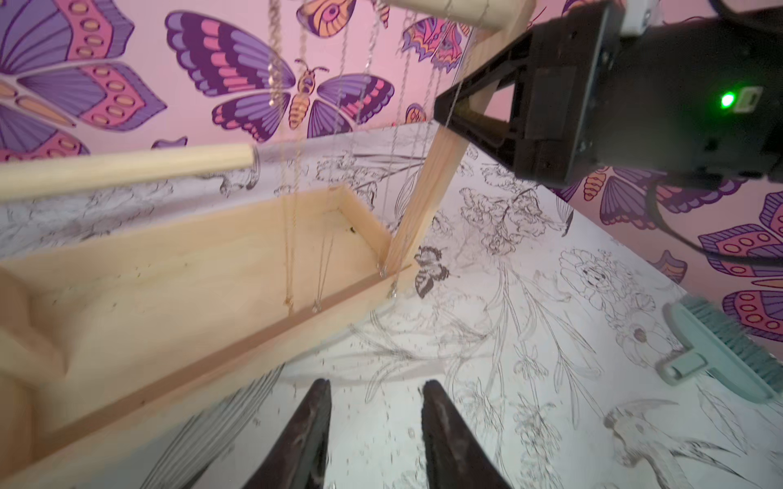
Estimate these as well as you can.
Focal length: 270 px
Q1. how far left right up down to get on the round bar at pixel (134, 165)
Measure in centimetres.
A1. left 12.5, up 5.6

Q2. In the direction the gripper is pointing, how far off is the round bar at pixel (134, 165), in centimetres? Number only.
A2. 8.0

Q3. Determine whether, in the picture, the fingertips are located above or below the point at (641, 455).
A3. above

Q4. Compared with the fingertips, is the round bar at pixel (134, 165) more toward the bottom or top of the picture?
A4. top

